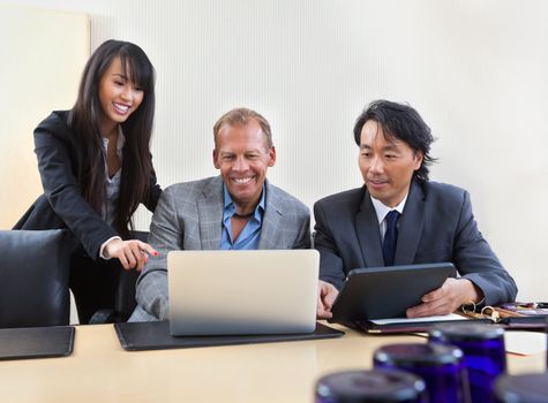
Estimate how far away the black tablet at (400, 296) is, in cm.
157.7
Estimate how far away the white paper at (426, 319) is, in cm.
165.1
